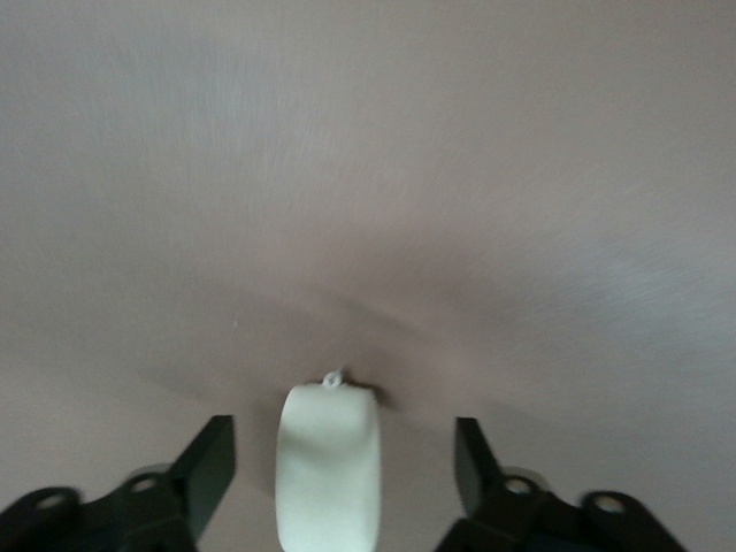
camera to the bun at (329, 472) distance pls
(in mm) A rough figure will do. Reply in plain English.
About 152 millimetres.
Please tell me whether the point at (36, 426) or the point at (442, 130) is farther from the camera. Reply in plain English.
The point at (36, 426) sits farther back.
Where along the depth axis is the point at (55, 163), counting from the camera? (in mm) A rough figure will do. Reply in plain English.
Somewhere near 169 millimetres.
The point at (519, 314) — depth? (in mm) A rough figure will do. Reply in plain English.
Approximately 170 millimetres.
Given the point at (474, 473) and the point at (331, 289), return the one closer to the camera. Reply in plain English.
That would be the point at (474, 473).
